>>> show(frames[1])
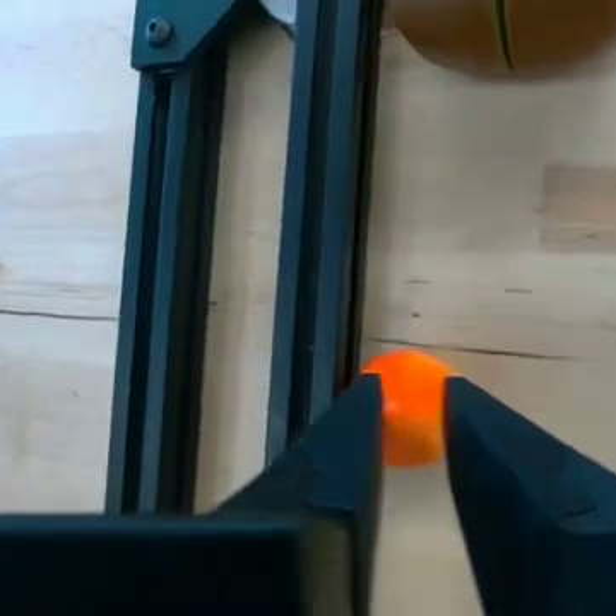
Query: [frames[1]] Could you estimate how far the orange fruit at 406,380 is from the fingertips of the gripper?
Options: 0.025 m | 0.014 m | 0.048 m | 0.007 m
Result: 0.025 m
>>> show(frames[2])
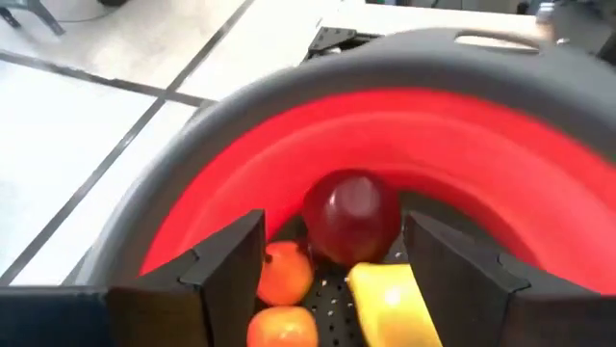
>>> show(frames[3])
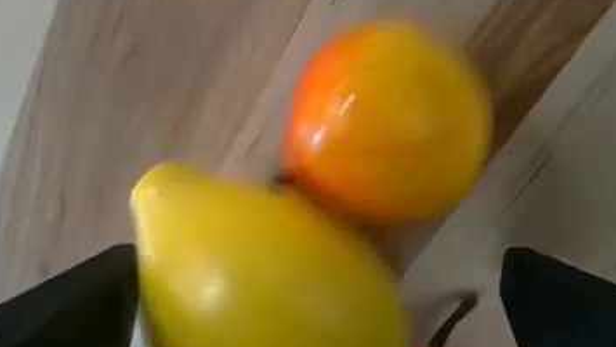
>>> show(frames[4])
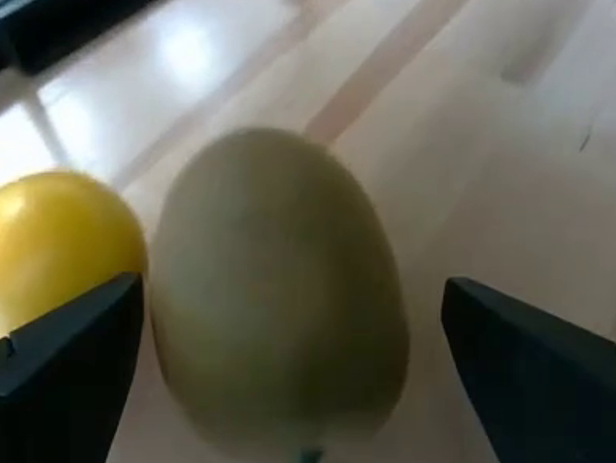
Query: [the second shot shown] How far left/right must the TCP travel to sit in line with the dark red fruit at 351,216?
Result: Right 0.008 m
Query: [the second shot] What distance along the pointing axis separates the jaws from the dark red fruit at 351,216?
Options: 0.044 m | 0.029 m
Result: 0.029 m
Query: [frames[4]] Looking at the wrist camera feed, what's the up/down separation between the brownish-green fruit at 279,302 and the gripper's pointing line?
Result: Up 0.014 m
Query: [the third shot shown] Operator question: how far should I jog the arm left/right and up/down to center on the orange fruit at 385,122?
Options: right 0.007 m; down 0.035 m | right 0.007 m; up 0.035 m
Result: right 0.007 m; up 0.035 m
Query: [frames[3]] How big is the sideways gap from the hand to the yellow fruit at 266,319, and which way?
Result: Left 0.010 m
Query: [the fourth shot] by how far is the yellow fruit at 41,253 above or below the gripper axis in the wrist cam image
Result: Up 0.014 m
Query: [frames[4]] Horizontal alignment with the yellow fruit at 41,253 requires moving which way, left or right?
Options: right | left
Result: left
